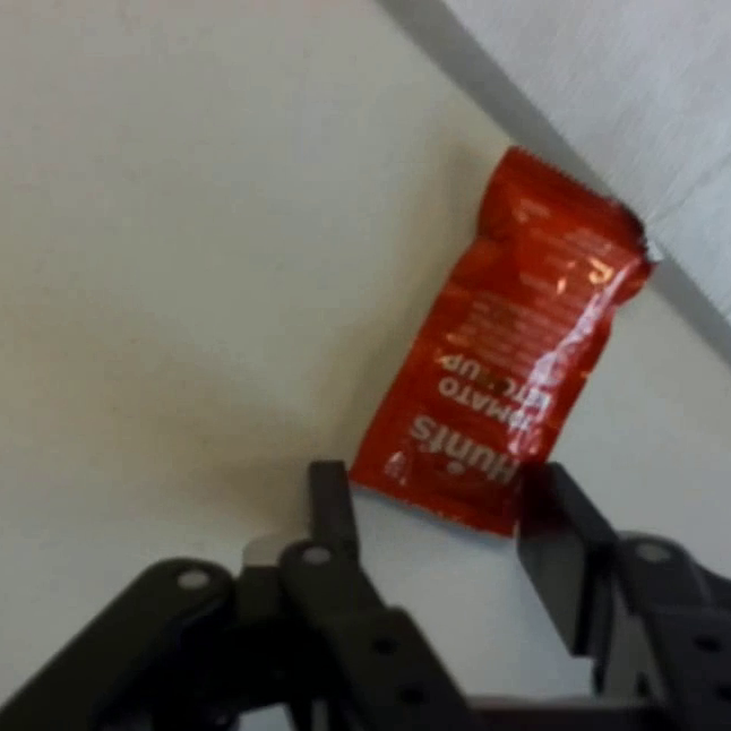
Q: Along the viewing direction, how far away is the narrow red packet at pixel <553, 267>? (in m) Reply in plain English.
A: From the lens, the narrow red packet at pixel <553, 267> is about 0.151 m away.
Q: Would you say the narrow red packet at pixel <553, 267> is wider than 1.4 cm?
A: yes
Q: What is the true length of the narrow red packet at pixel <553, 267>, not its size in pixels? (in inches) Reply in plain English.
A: Based on the photo, the length of the narrow red packet at pixel <553, 267> is estimated at 2.6 in.
